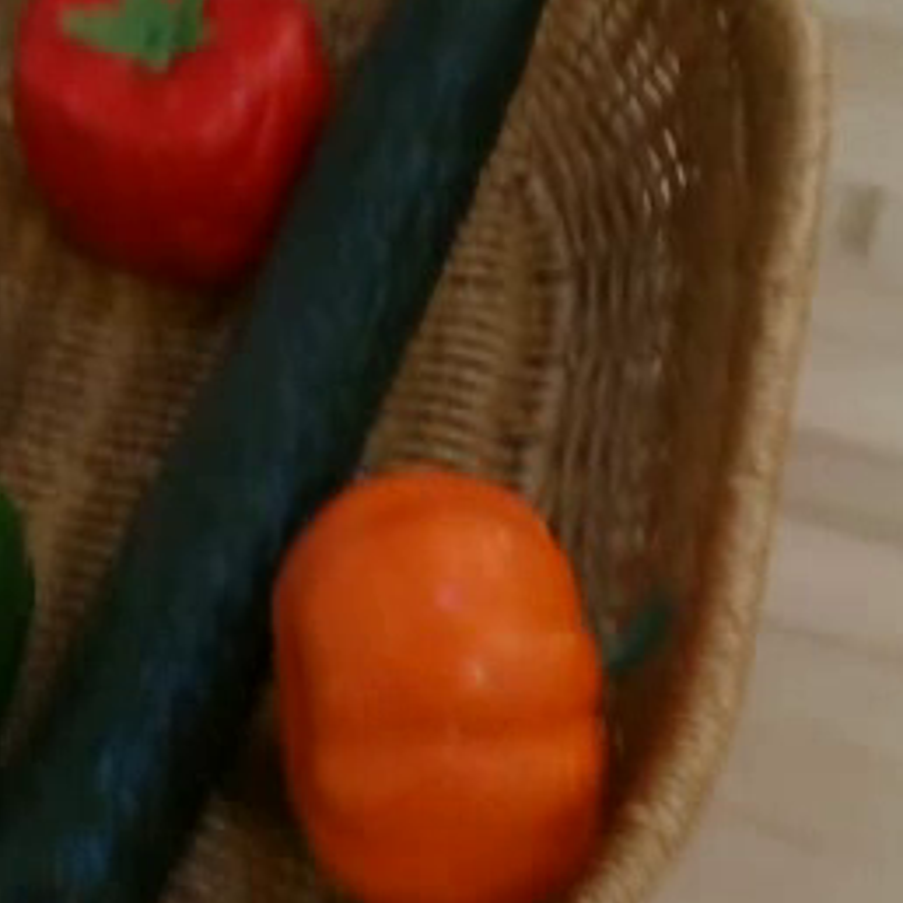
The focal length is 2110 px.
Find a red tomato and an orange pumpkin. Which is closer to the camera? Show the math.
Red tomato: pixel (169, 85), depth ≈ 45.6 cm
Orange pumpkin: pixel (435, 694), depth ≈ 36.4 cm
Depths: 36.4 < 45.6
Answer: orange pumpkin
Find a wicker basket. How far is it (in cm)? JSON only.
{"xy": [764, 194], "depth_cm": 42.2}
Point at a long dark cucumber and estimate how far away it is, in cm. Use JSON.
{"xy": [295, 407], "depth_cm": 42.8}
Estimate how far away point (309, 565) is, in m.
0.389
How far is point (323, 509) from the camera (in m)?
0.399
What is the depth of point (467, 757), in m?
0.364
